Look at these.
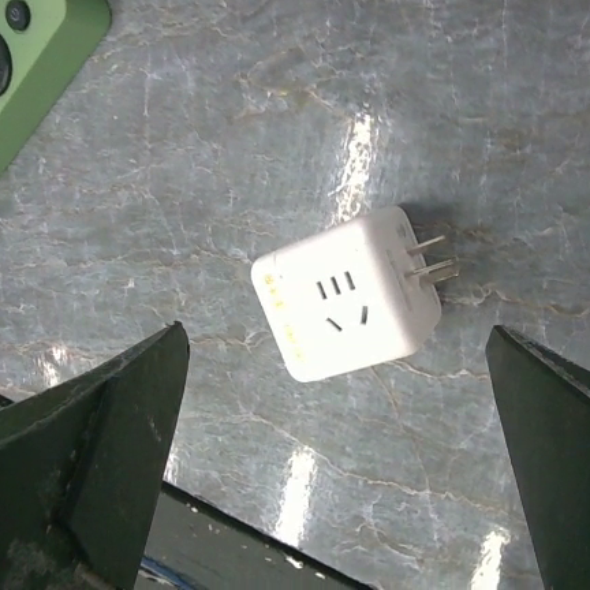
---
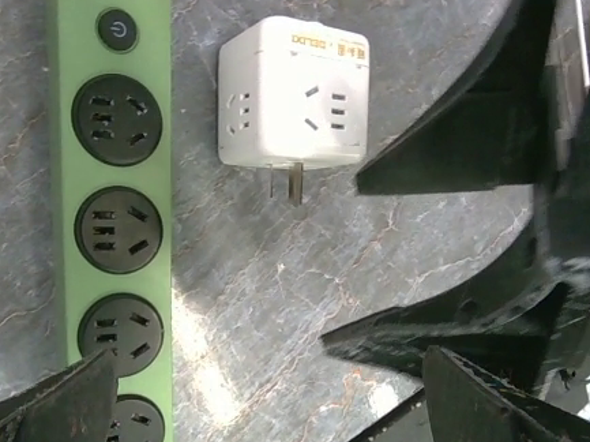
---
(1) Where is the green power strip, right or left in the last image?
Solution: left
